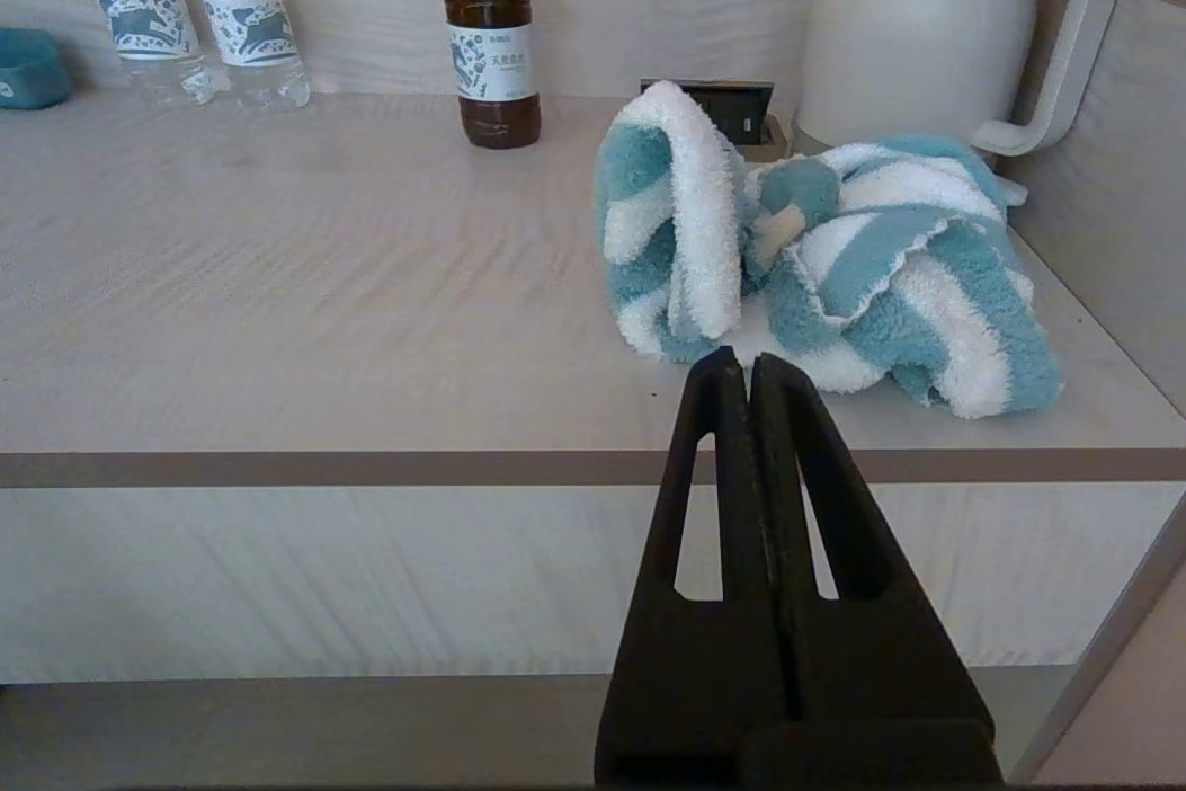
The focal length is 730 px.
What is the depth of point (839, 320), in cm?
29.8
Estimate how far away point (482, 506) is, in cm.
32.4
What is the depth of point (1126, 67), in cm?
37.2
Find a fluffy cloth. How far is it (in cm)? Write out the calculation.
Location: (825, 260)
Opposite edges: (596, 206), (1031, 292)
Apparent size = sqrt((1031 - 596)^2 + (292 - 206)^2) = 443 px
Actual size: about 20.5 cm
Depth = focal length * actual size / apparent size = 730 * 20.5 / 443 = 33.8 cm
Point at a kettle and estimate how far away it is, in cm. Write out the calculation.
Location: (910, 60)
Opposite edges: (803, 77), (1088, 77)
Apparent size = 1088 - 803 = 285 px
Actual size: about 17.0 cm
Depth = focal length * actual size / apparent size = 730 * 17.0 / 285 = 43.5 cm
